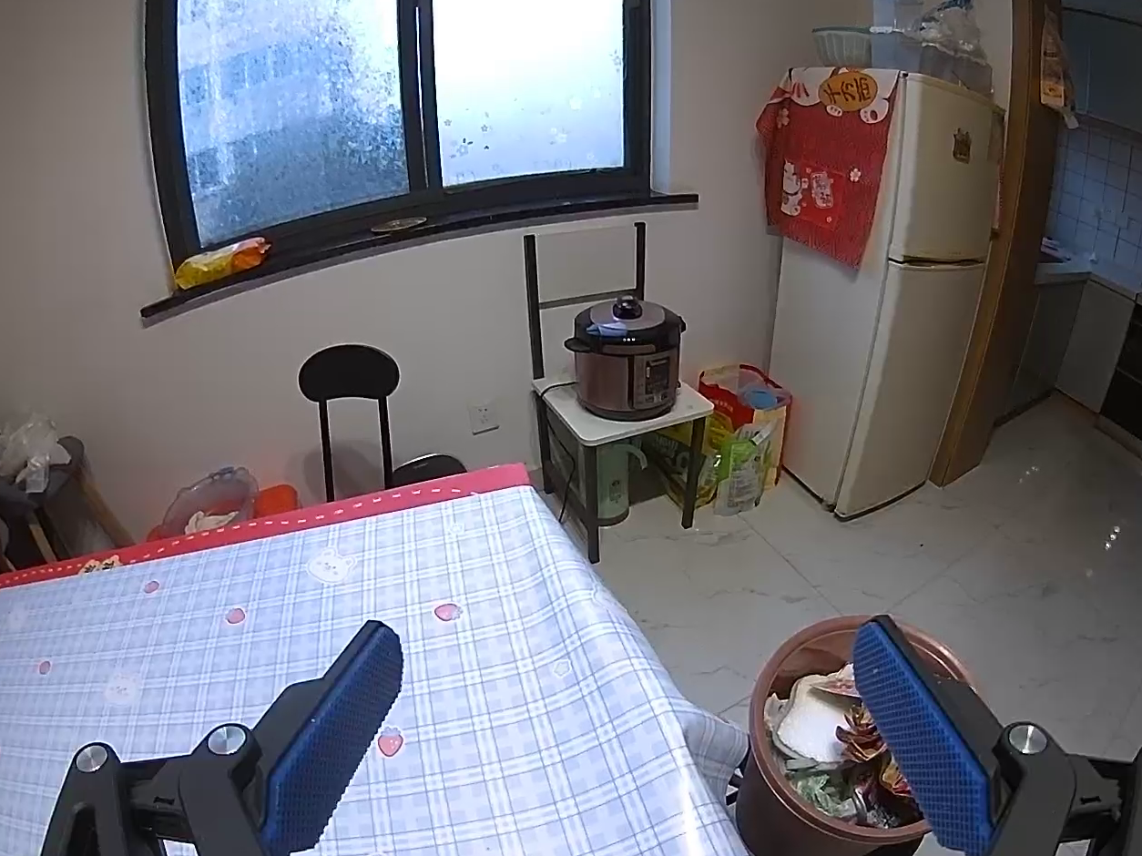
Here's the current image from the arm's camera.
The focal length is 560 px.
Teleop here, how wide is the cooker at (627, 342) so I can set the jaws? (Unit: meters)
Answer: Around 0.26 meters across.
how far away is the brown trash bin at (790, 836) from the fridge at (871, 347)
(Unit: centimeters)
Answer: About 130 centimeters, straight-line.
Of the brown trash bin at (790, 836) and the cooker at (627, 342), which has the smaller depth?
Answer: That would be the brown trash bin.
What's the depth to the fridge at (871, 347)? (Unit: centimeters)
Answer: 142 centimeters, roughly.
